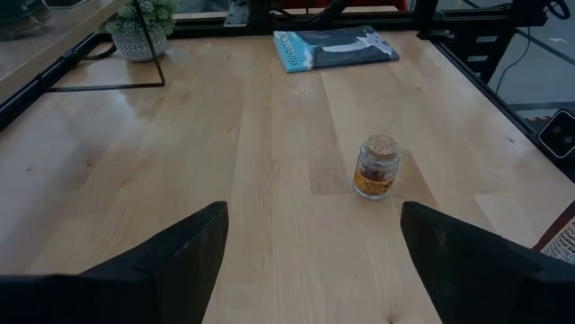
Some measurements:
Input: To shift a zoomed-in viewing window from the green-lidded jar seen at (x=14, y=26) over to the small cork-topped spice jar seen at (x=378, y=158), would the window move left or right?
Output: right
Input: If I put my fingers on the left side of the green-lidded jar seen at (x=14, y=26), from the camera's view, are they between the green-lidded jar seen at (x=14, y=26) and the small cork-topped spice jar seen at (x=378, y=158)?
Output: no
